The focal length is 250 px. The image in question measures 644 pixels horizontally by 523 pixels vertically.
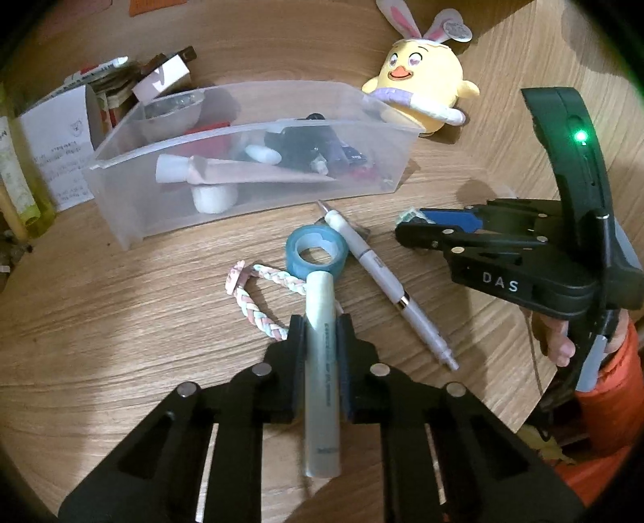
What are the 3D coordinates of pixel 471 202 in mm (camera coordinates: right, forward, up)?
(180, 253, 70)

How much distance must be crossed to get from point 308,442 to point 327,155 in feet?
0.576

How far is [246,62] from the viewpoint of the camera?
0.901 feet

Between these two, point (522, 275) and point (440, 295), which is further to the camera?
point (440, 295)

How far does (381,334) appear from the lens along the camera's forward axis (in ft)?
0.456

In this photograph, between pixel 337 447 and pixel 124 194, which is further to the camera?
pixel 124 194

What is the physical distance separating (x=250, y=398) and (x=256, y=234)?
13.2 centimetres

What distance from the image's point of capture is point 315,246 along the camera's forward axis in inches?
6.62

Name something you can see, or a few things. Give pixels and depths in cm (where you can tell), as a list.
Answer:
- pale green cylindrical tube (319,362): 10.2 cm
- wooden bench (120,306): 12.4 cm
- orange sleeve (607,386)

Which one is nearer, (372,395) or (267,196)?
(372,395)

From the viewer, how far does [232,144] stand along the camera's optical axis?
0.135 meters

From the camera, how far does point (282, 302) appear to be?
5.70 inches

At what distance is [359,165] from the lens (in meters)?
0.189

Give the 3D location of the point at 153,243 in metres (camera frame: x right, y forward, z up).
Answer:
(-0.130, 0.160, 0.014)

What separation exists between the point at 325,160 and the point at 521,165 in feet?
1.093

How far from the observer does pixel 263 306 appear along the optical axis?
14.2 cm

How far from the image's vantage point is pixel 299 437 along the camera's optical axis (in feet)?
0.321

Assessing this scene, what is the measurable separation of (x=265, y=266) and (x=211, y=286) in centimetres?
3.8
